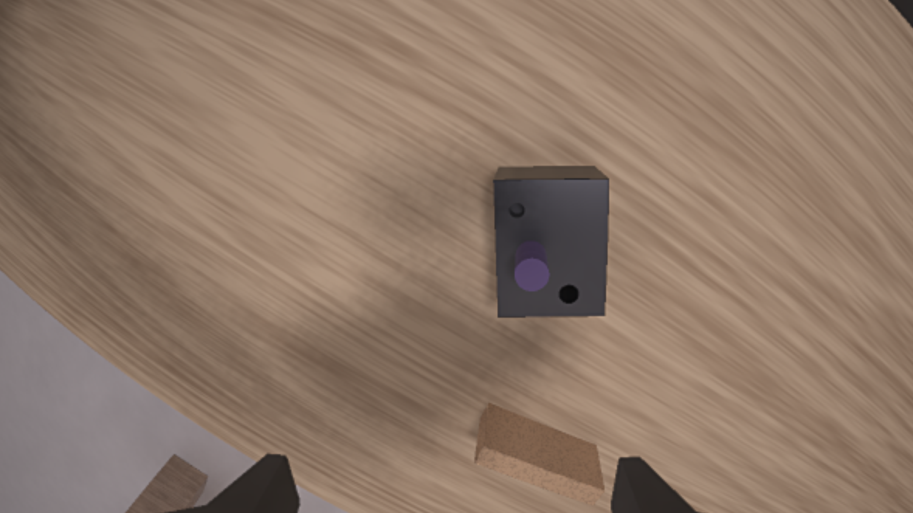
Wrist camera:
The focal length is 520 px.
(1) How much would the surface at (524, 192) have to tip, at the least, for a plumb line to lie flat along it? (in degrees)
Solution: 90
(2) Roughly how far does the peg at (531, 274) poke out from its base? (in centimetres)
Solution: 3
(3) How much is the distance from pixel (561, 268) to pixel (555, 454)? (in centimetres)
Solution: 14
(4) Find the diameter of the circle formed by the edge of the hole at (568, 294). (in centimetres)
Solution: 1
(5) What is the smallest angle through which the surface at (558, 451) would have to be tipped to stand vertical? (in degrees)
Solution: 0
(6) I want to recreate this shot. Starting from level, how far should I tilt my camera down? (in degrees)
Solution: 72
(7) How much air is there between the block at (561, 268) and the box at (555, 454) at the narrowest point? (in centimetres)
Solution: 9
